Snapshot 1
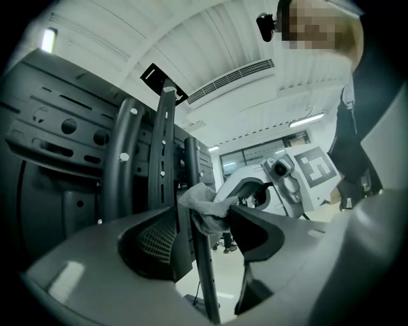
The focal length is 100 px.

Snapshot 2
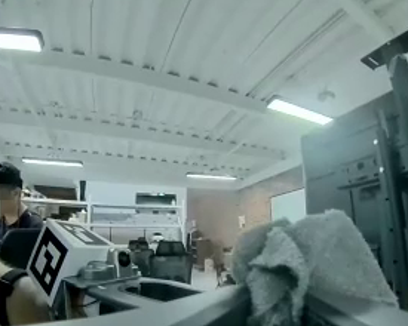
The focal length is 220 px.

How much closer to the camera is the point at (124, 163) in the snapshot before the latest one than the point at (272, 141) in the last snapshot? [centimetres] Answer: 402.6
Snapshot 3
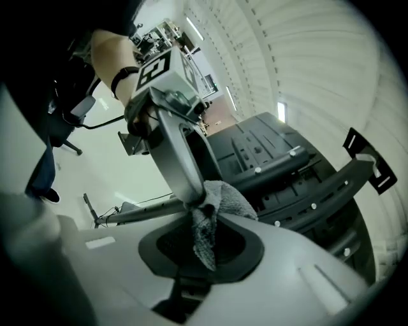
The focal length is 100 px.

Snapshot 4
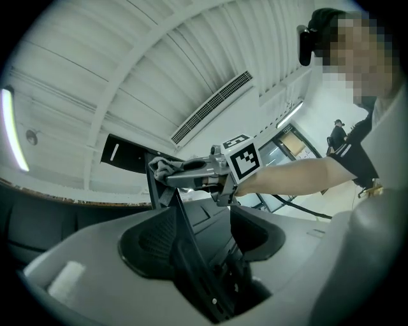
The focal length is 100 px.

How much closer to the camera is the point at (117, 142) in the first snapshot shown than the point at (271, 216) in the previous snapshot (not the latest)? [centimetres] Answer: 4.2
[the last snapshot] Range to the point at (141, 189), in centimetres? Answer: 212.4
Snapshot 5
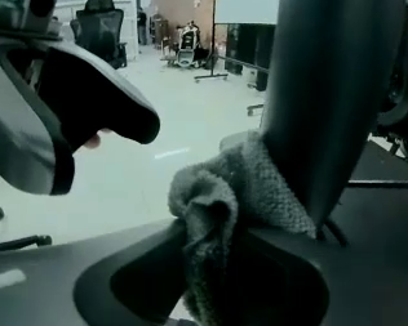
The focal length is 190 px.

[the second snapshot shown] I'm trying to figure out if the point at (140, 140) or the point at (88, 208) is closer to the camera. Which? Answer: point at (140, 140)
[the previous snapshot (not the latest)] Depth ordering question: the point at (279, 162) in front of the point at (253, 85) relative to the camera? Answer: No.
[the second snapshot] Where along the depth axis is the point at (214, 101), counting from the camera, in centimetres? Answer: 269.3
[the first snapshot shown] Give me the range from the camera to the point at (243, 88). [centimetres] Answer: 116.7
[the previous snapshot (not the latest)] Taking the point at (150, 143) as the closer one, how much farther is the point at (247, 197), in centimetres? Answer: 175.2
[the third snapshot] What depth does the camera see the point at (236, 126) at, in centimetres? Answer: 57.9
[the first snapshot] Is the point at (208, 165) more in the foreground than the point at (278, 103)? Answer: Yes.
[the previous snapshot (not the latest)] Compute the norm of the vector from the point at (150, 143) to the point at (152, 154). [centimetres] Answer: 146.6
